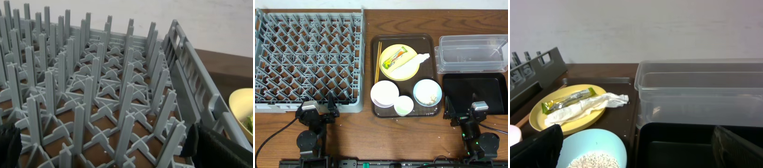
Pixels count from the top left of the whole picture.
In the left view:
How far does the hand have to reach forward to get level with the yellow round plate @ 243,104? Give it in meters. 0.233 m
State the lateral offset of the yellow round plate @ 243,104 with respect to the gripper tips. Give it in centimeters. 27.1 cm to the right
